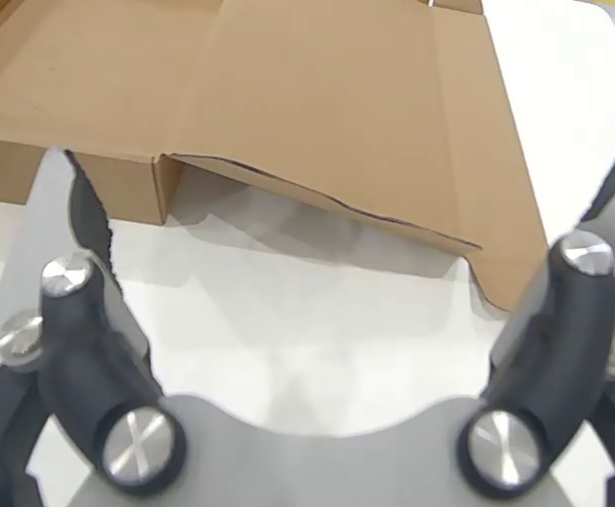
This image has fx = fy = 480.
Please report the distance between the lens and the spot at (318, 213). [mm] 338
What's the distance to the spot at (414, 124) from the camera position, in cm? 35.5
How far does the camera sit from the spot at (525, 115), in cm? 41.0
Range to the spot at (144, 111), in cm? 36.0
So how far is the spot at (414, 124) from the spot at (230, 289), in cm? 18.0
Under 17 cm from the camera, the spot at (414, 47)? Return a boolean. false
